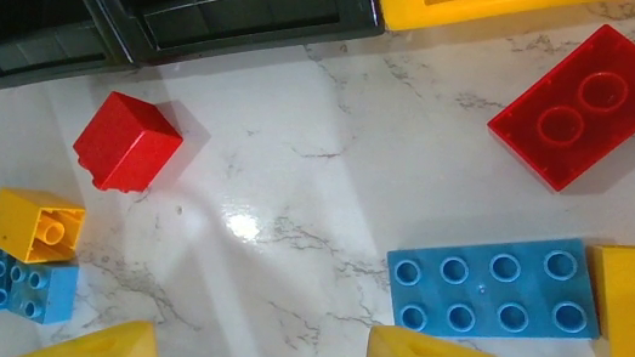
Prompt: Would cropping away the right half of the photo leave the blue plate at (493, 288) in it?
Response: no

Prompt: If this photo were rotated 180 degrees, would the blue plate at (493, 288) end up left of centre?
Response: yes

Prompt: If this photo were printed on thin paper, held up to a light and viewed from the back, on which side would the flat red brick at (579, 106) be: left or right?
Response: left

